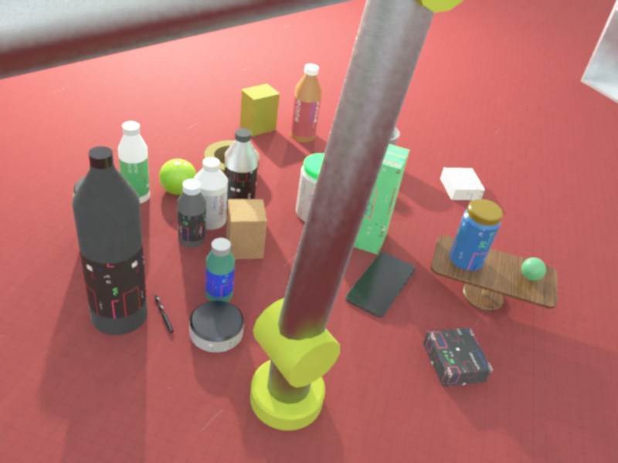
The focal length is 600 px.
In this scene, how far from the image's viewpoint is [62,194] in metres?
1.18

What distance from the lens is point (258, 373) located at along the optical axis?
87.5 centimetres

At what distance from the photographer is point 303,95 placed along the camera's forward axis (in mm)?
1362

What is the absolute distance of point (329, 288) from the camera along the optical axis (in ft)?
2.33

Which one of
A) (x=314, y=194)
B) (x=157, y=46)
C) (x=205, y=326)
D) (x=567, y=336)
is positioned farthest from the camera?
(x=157, y=46)

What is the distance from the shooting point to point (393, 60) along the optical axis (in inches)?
21.44

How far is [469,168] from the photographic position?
138.4cm

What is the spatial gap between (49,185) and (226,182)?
37.4 centimetres

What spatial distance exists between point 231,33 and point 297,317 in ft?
4.49

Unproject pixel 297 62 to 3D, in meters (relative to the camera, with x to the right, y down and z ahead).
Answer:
(-0.033, -0.499, 1.774)

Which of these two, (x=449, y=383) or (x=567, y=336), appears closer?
(x=449, y=383)

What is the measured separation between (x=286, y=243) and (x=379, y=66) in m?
0.64

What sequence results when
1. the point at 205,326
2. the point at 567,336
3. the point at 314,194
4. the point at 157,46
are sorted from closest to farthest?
the point at 314,194 → the point at 205,326 → the point at 567,336 → the point at 157,46

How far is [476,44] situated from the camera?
206.4 centimetres

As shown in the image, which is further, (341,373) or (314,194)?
(341,373)

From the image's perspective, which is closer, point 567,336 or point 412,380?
point 412,380

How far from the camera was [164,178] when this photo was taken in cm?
118.6

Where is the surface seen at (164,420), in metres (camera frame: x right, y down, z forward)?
(-0.201, 0.264, 0.837)

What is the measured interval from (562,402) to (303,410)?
0.42 meters

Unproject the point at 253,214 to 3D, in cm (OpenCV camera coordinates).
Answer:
(-9.8, -2.9, 106.2)

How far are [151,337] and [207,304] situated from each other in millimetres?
100

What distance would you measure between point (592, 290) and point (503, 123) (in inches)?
24.88

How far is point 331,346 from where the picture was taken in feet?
2.53
